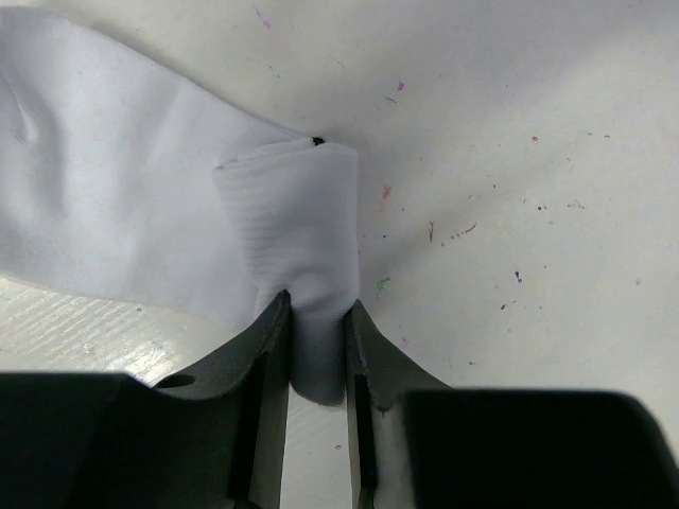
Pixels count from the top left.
Estimate the distance from the camera to the surface at (445, 368). [cm]
=> about 19.7cm
Estimate the distance from the camera to the surface at (570, 348). [cm]
=> about 21.4cm
Estimate the distance from the camera to the surface at (331, 146). [cm]
=> about 13.2cm
Estimate the distance from the camera to the surface at (425, 259). [cm]
=> about 18.2cm
Estimate the distance from the camera to the surface at (524, 177). [cm]
=> about 18.5cm
Estimate the distance from the camera to the surface at (608, 119). [cm]
=> about 19.0cm
